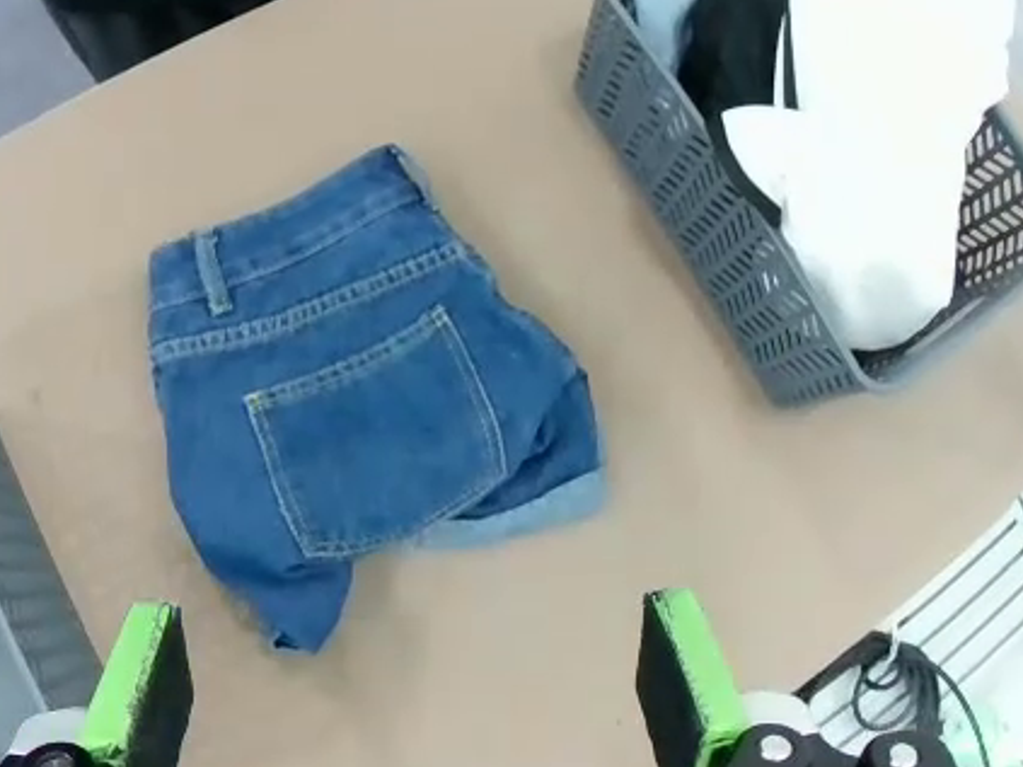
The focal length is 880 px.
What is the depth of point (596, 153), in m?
0.58
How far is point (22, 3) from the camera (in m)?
1.61
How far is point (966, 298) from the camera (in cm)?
50.8
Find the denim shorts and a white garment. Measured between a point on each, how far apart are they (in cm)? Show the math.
Denim shorts: pixel (359, 402), depth: about 50.2 cm
White garment: pixel (903, 15), depth: about 37.2 cm
Difference across the image: about 34.4 cm
Depth difference = 50.2 - 37.2 = 13.0 cm
Straight-line distance = sqrt(difference across the image^2 + depth difference^2) = sqrt(34.4^2 + 13.0^2) = 36.8 cm
